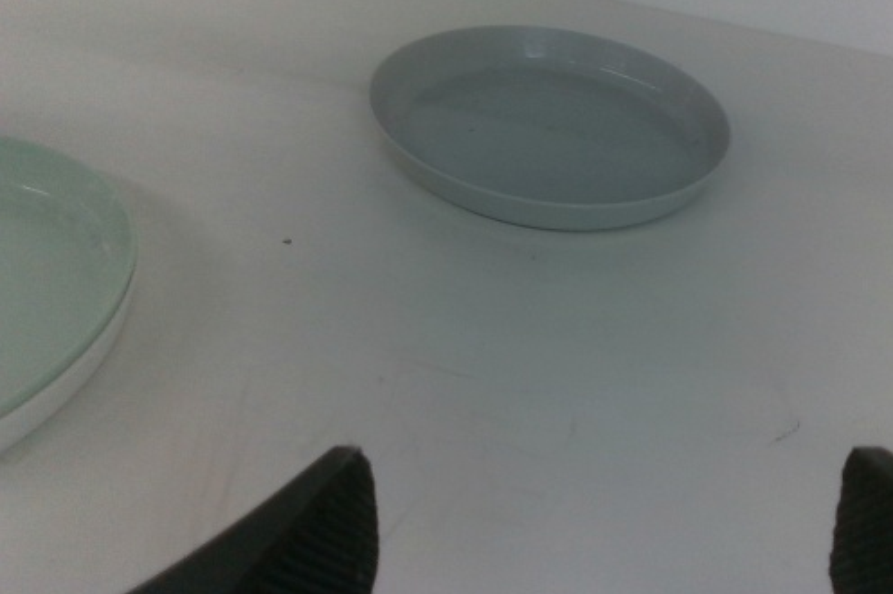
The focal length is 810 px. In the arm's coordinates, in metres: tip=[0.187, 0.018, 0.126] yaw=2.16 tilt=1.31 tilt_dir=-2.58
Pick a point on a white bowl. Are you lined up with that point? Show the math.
White bowl: at (38, 413)
Spot straight below the gripper: below the image
Error right in the image ≈ -0.159 m
Error up in the image ≈ 0.102 m
Image right, in the arm's axes = (cos(yaw), sin(yaw)) = (cos(2.16), sin(2.16)) = (-0.556, 0.831)
Image up, in the arm's axes = (-sin(yaw), cos(yaw)) = (-0.831, -0.556)
Move = error right * image right + error up * image up = -0.159 * (-0.556, 0.831) + 0.102 * (-0.831, -0.556) = (0.004, -0.189) m
New position = tip + move = (0.187, 0.018) + (0.004, -0.189) = (0.191, -0.171) m
Distance to move = sqrt(0.004^2 + (-0.189)^2) = 0.189 m
Lined up (within 0.02 m)? 0.189 >= 0.02, so no
